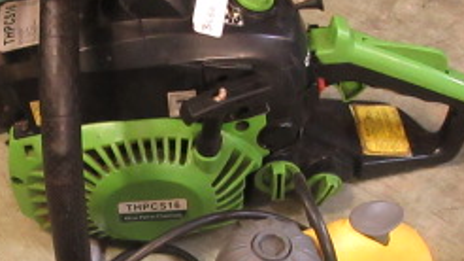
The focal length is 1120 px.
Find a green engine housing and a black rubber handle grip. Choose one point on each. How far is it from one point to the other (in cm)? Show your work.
Green engine housing: at (144, 174), depth ≈ 94.0 cm
Black rubber handle grip: at (70, 69), depth ≈ 77.9 cm
Gap across the image ≈ 9.2 cm
Depth gap = 94.0 - 77.9 = 16.1 cm
Total distance = sqrt(gap across the image^2 + depth gap^2) = sqrt(9.2^2 + 16.1^2) = 18.5 cm
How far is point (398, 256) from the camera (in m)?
0.789
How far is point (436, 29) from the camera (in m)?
1.197
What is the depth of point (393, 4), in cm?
122.6
